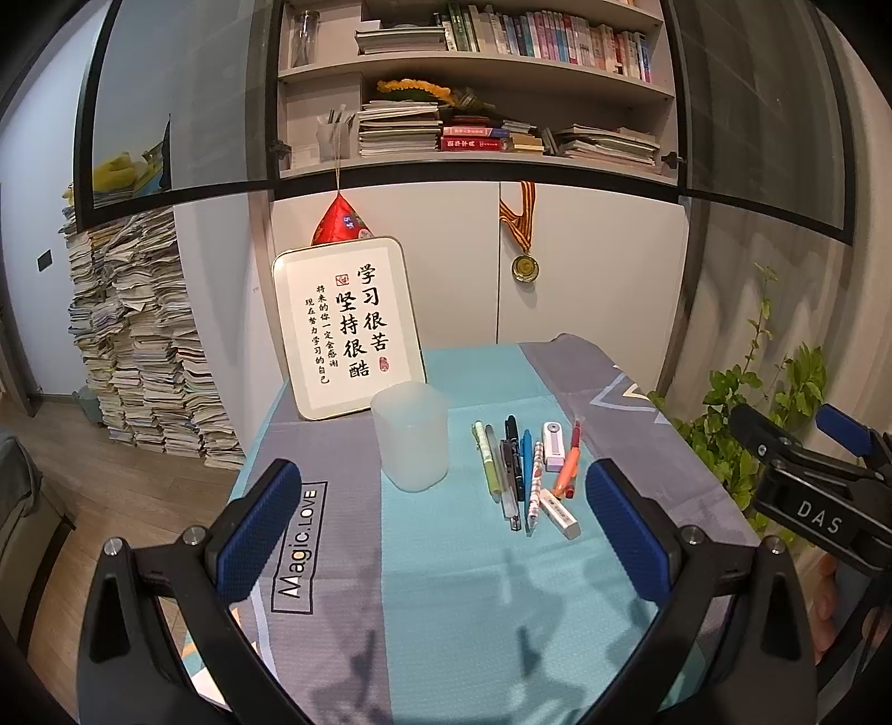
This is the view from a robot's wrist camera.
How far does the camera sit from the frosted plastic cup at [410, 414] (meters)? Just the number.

0.329

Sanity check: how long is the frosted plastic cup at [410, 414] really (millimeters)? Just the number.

116

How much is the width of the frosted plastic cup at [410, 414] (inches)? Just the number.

2.7

